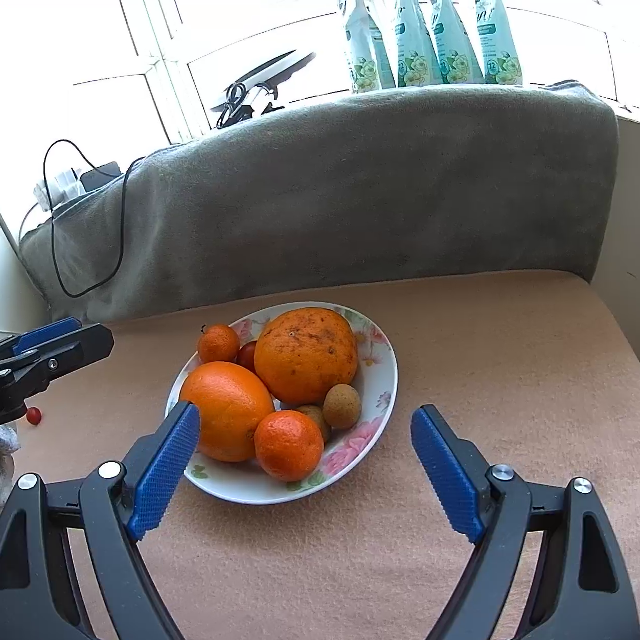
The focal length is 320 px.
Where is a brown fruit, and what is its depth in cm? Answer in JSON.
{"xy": [342, 402], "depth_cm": 18.6}
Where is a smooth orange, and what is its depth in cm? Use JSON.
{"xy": [231, 400], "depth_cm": 17.7}
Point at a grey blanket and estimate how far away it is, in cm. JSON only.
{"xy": [404, 183], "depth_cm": 22.7}
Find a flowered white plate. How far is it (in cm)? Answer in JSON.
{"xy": [240, 483], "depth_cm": 17.4}
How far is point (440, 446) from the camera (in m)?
0.08
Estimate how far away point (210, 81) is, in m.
0.82
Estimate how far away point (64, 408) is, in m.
0.31
